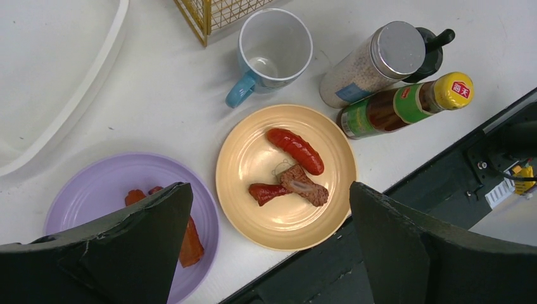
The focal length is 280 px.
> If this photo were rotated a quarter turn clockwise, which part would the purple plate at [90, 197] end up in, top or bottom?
top
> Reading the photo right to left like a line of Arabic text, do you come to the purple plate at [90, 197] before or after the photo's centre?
after
